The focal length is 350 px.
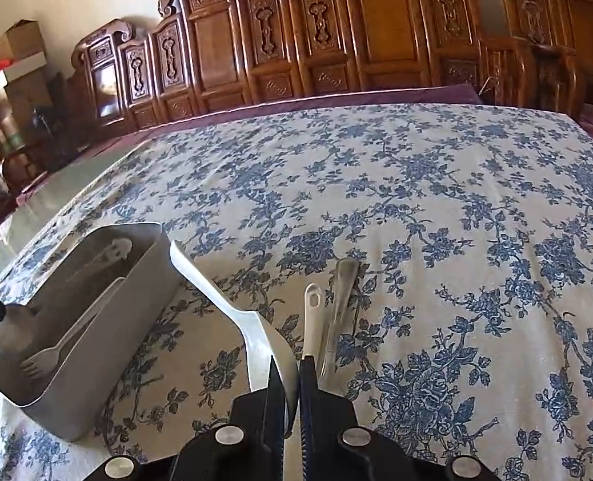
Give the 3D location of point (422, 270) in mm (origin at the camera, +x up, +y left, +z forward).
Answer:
(-22, -101, 269)

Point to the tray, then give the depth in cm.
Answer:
[105,347], 22.7 cm

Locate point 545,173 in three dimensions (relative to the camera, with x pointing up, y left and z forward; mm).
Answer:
(93, -307, 353)

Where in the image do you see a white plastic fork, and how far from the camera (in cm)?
(57, 350), 26.1 cm

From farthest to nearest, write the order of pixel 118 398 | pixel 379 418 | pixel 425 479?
1. pixel 118 398
2. pixel 379 418
3. pixel 425 479

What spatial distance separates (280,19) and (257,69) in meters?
0.233

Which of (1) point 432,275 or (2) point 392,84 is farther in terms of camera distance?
(2) point 392,84

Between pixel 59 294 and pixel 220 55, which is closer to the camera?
pixel 59 294

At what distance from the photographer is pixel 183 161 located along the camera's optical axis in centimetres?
61.2

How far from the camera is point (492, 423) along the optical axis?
0.515 ft

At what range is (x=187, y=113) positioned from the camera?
58.25 inches

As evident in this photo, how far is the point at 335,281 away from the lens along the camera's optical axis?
0.916ft

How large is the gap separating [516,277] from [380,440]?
0.227 m

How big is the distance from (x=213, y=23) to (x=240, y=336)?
4.789 feet

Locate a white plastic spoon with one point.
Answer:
(237, 312)

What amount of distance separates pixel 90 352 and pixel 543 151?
1.879 feet

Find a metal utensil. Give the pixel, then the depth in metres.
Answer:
[343, 290], 0.268 metres

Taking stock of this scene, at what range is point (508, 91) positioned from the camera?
2.371 feet

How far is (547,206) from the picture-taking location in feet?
0.987

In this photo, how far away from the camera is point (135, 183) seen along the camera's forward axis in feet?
1.909

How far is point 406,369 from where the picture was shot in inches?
7.92

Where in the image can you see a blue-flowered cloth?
[494, 250]
